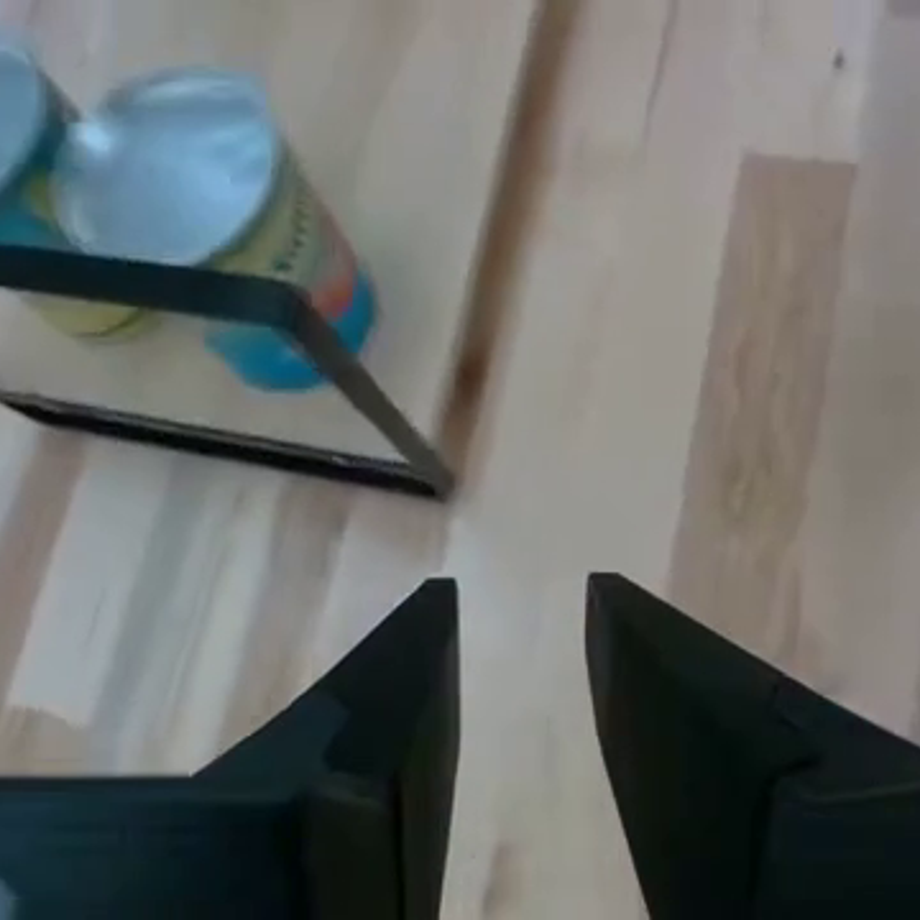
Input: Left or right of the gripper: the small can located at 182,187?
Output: left
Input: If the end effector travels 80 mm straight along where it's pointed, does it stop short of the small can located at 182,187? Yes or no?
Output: yes
